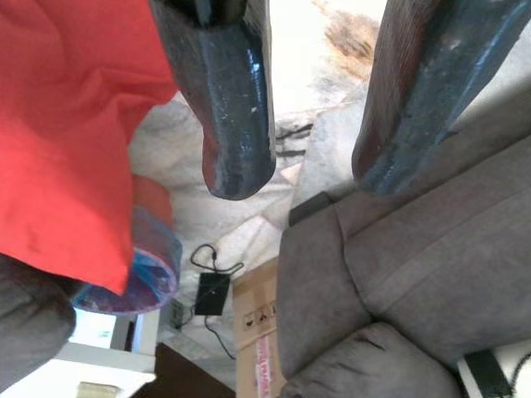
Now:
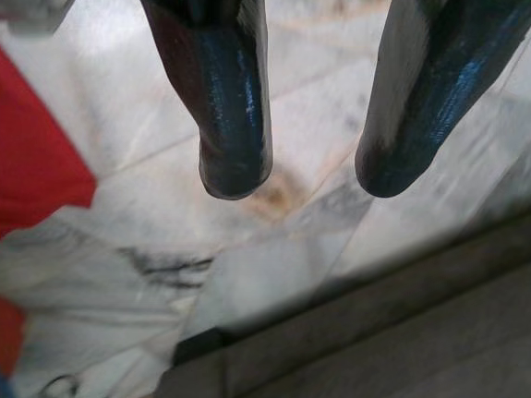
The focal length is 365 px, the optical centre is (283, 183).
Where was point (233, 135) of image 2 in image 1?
on the gripper
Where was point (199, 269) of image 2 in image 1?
[301, 135]
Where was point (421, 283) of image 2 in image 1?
[522, 116]
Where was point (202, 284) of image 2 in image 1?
[305, 151]
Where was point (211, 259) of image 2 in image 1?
[312, 124]
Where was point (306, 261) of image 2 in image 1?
hidden
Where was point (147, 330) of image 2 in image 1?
[264, 199]
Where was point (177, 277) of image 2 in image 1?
[283, 146]
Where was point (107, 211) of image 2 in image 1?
hidden
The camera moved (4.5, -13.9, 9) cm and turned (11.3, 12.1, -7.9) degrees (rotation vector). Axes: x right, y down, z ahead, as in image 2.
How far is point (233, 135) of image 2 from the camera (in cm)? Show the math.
In image 1: it moves with the camera, so can't triangulate
Estimated depth ≈ 6.6 cm
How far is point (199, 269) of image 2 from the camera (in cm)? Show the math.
In image 1: (301, 135)
Lens distortion: small
With the camera's turn undone = (301, 135) rotated by (-11.3, -12.1, 7.9) degrees = (225, 205)
Parallax in y = 205 − 269 = -64 px
Pixels from centre = 205 − 183 = 22 px
Depth = (focal length × move down − pixels from centre × move ahead) / parallax = (365 × (-13.9) − 22 × 9) / (-64) = (-5073.5 − 198) / (-64) = -5271.5 / (-64) = 82.4 cm
